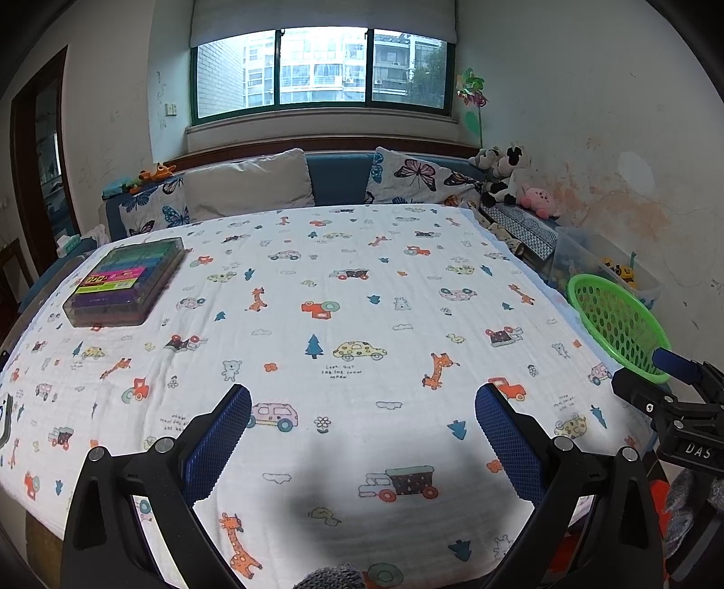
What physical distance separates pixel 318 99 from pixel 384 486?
227.5 cm

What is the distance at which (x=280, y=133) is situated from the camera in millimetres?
1617

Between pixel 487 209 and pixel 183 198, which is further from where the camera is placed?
pixel 487 209

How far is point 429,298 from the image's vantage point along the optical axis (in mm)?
354

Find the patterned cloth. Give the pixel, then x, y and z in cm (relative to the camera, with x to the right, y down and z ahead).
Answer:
[344,317], at (-1.9, 1.1, 32.1)

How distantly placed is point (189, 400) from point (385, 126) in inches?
82.15

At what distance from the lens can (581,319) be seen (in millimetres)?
314

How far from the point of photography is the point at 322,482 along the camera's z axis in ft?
0.571

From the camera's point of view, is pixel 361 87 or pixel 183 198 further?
pixel 361 87

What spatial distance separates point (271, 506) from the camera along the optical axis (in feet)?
0.507

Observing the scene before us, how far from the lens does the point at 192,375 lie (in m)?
0.241

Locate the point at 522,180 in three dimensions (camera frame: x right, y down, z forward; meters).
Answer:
(0.835, -0.661, 1.150)

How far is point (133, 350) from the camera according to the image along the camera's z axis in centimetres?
26.2

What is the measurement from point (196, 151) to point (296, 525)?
220.7 cm

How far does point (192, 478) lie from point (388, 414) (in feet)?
0.606

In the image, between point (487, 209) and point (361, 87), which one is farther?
point (361, 87)

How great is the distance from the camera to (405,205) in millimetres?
672

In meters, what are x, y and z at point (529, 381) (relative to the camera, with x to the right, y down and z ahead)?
(0.175, 0.075, 0.245)
